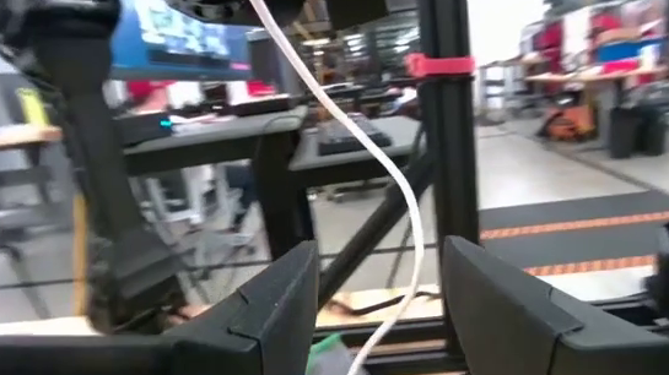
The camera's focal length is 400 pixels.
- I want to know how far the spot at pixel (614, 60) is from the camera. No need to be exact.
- About 3.65 m
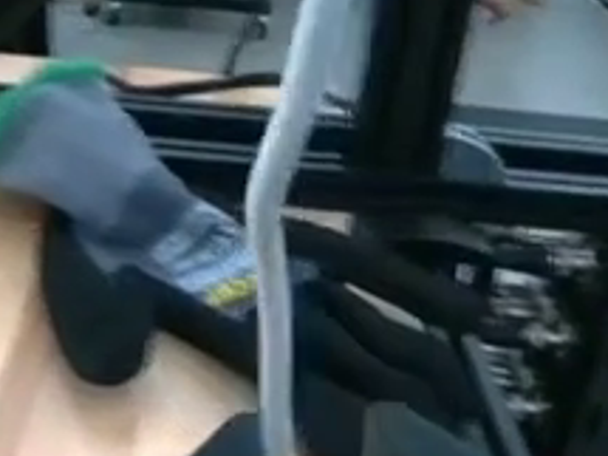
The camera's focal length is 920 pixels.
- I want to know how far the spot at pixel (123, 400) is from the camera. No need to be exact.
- About 0.27 m
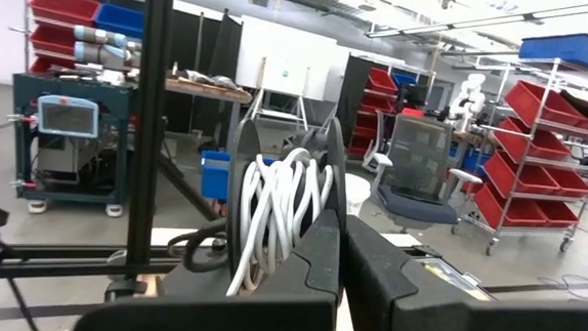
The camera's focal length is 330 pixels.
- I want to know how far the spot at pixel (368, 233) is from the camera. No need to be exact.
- About 0.08 m
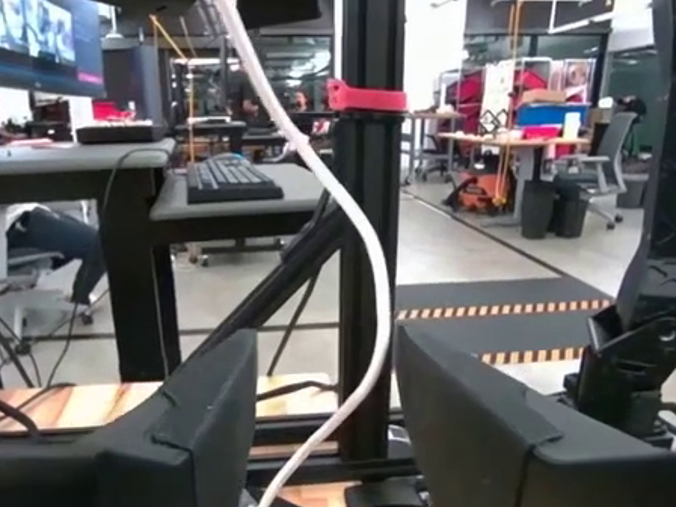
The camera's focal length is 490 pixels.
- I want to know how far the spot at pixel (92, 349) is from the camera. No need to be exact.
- About 2.12 m
